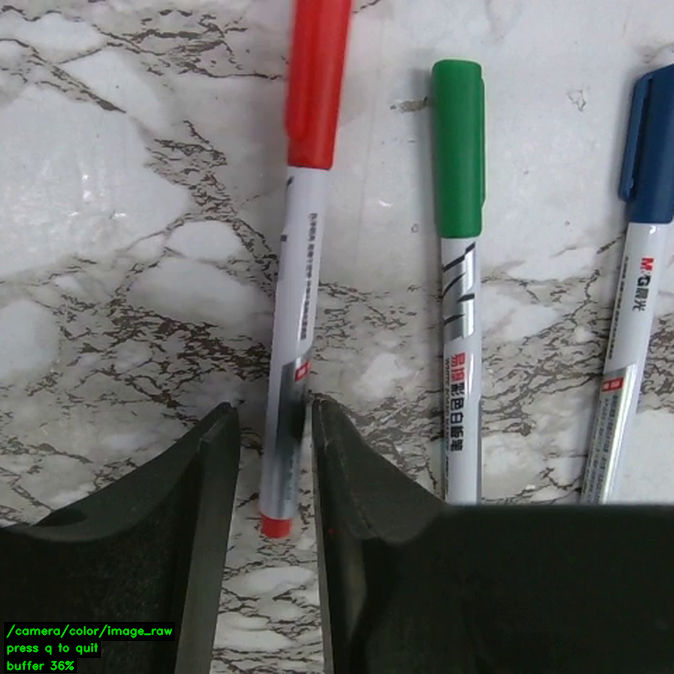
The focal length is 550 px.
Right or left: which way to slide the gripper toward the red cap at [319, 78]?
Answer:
right
